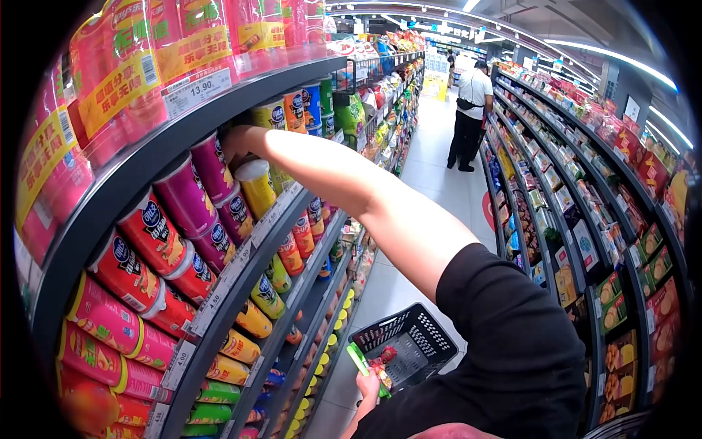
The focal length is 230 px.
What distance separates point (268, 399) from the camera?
0.58m

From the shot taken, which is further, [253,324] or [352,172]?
[253,324]

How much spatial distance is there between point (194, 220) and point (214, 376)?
1.050ft

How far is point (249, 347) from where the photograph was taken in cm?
43.3

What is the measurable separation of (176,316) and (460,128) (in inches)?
120.73

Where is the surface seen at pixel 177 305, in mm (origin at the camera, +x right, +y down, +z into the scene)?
(-261, 113, 228)

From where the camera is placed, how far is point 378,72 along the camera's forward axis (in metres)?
0.85

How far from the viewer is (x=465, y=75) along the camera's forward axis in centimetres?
207.0

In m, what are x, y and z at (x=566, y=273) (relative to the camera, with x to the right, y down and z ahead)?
(1.300, 0.291, 0.935)

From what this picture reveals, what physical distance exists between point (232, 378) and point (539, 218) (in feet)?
6.54

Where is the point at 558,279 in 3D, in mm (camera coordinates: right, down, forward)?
(1288, 335, 991)

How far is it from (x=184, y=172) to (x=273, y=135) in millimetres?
140

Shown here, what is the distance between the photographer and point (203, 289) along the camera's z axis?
0.28 metres

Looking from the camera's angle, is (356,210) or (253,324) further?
(253,324)

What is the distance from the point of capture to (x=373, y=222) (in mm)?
260

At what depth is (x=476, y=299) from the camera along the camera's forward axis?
0.18 metres

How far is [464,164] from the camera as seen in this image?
292.5 cm

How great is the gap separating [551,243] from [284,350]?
1860 mm

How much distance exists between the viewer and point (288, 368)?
2.249 ft

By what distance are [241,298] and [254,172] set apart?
23.6 cm
